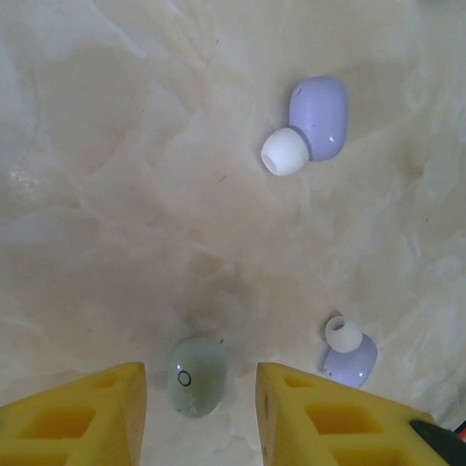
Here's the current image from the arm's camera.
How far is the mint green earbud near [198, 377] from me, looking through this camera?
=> About 98 mm from the camera.
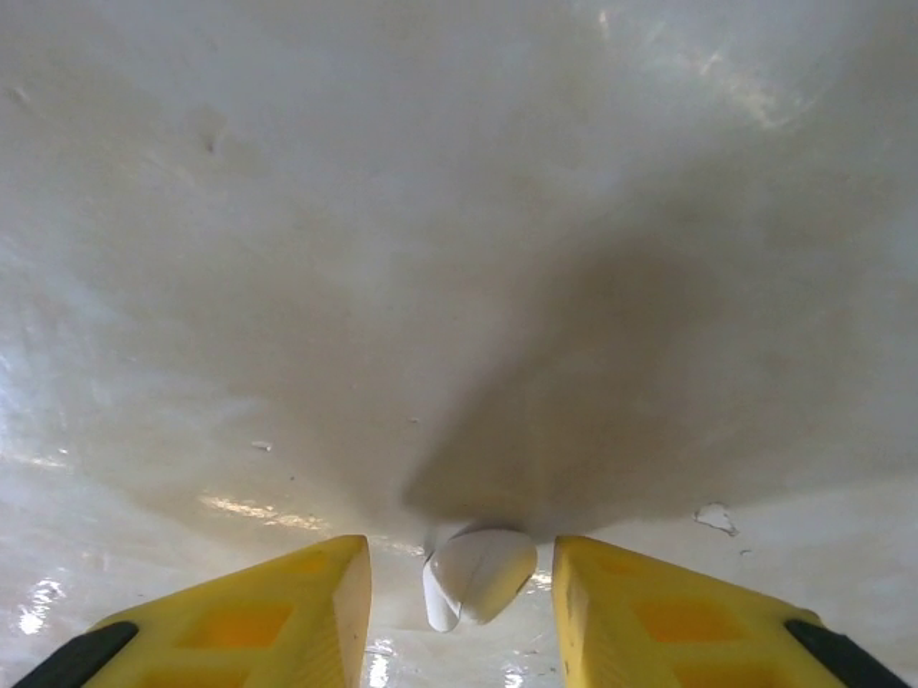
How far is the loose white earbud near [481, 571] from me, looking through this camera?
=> About 91 mm from the camera.
